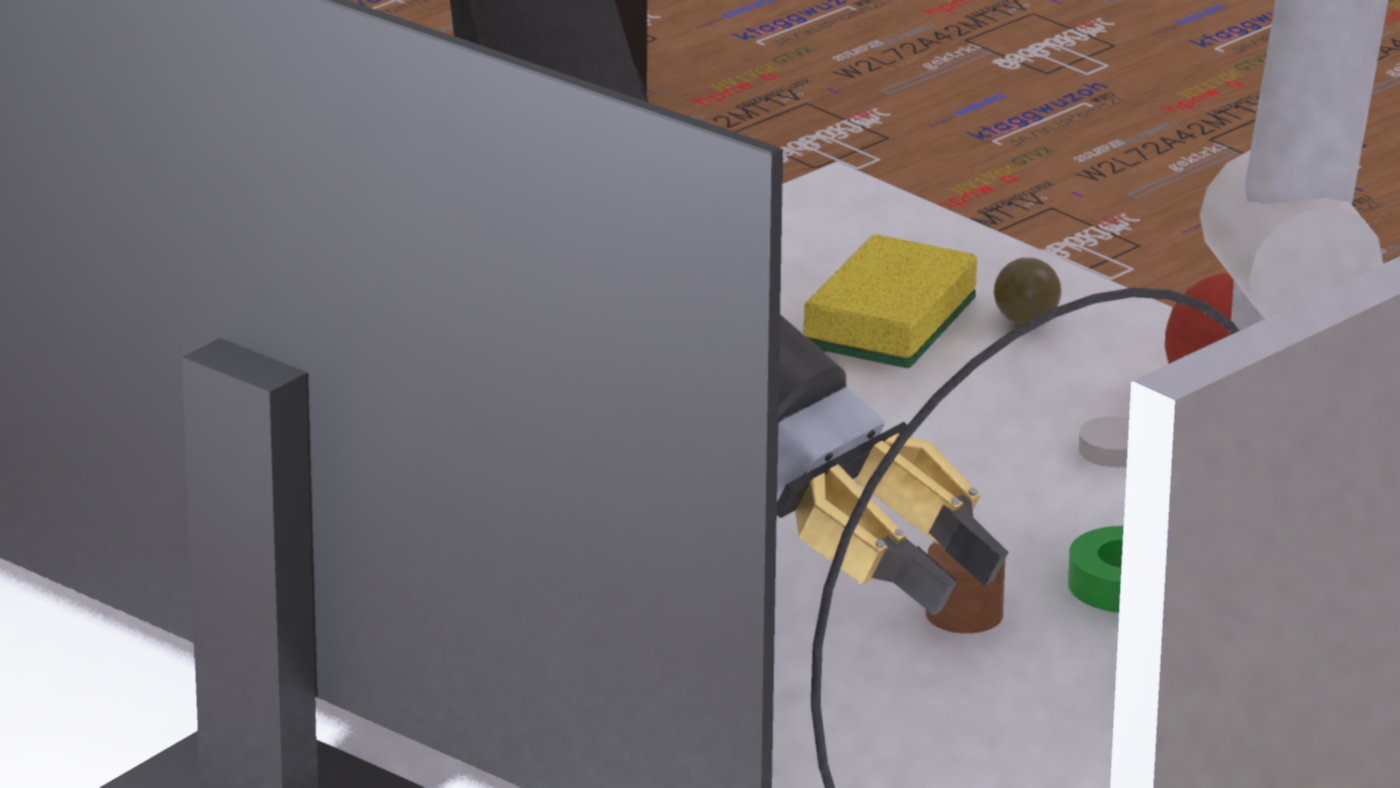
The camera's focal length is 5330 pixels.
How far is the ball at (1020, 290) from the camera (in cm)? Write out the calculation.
Physical span ≈ 3.8 cm
Endpoints: (996, 302), (1055, 273)
Span in the image = √((1055 − 996)² + (302 − 273)²) = 66 px
Distance = focal length × physical span ÷ span in the image = 5330 × 3.8 ÷ 66 = 306.9 cm
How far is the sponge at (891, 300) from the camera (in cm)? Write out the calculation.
Physical span ≈ 8.5 cm
Endpoints: (820, 287), (959, 314)
Span in the image = √((959 − 820)² + (314 − 287)²) = 142 px
Distance = focal length × physical span ÷ span in the image = 5330 × 8.5 ÷ 142 = 319.0 cm
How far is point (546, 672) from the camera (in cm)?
242.6
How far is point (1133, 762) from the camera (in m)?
1.936
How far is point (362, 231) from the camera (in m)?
2.398
